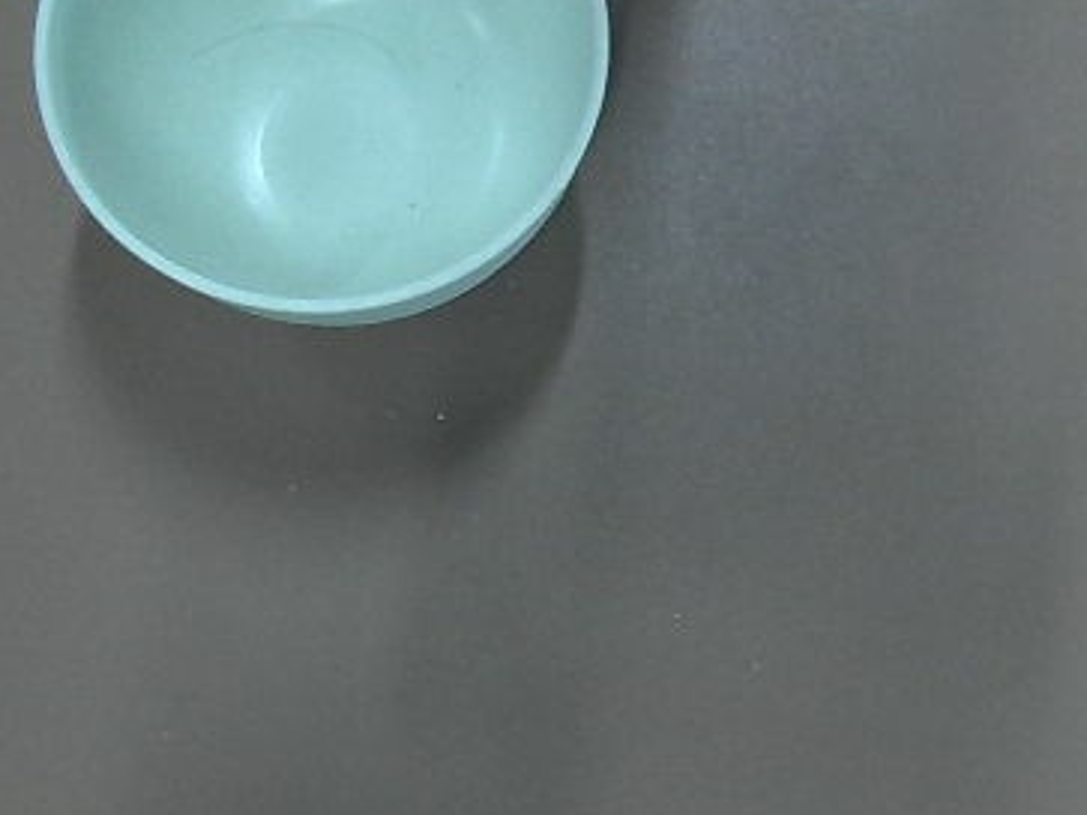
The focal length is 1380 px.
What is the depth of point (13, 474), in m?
0.36
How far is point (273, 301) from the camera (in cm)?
31.7
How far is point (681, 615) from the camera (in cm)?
36.1
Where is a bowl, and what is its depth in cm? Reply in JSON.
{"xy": [318, 79], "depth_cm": 37.9}
